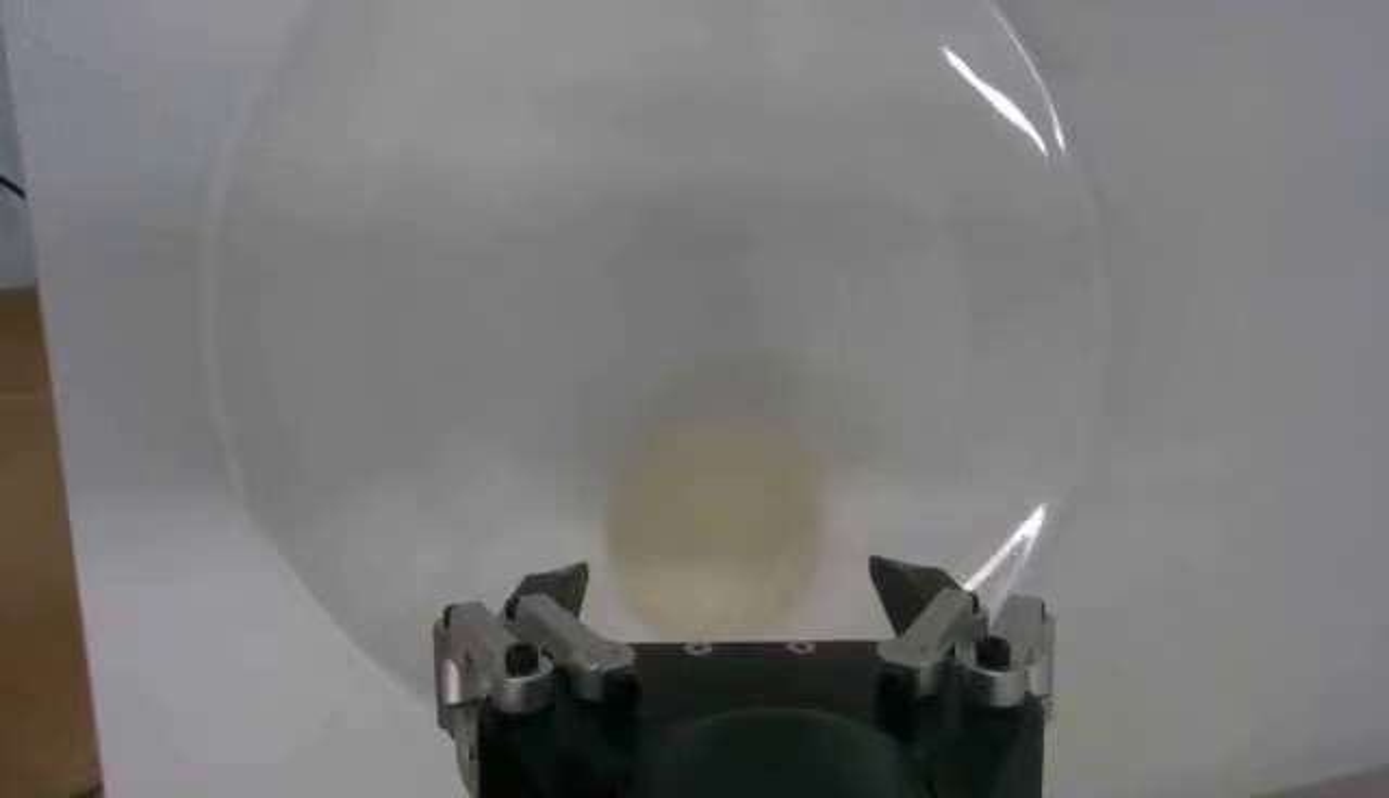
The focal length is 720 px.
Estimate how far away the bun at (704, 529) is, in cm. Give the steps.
Actual size ≈ 8.4 cm
Opposite edges: (604, 529), (819, 529)
Size in the image = 819 − 604 = 215 px
Depth = focal length × actual size / size in the image = 720 × 8.4 / 215 = 28.1 cm
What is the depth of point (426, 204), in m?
0.24
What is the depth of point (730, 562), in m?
0.28
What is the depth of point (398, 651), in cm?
24.5
